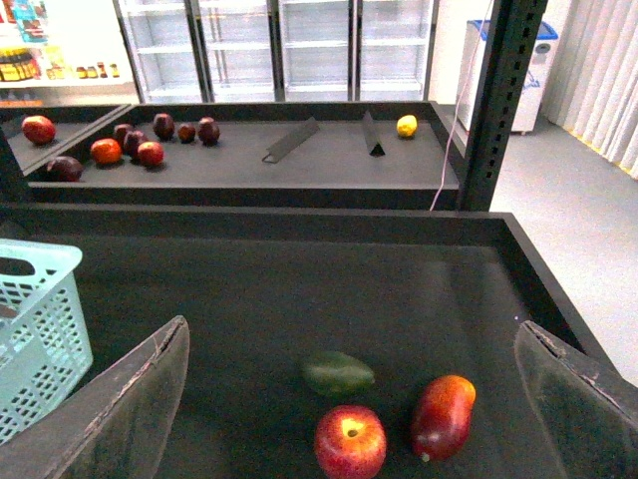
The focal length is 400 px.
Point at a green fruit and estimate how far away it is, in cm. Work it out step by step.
Location: (338, 374)
Opposite edges: (302, 374), (374, 374)
Size in the image = 374 − 302 = 72 px
True size ≈ 9.6 cm
Depth = focal length × true size ÷ size in the image = 400 × 9.6 ÷ 72 = 53.3 cm
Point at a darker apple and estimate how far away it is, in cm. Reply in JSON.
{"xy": [444, 415], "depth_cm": 46.1}
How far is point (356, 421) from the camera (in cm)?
45.1
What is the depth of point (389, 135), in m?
1.388
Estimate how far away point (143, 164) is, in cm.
121.1
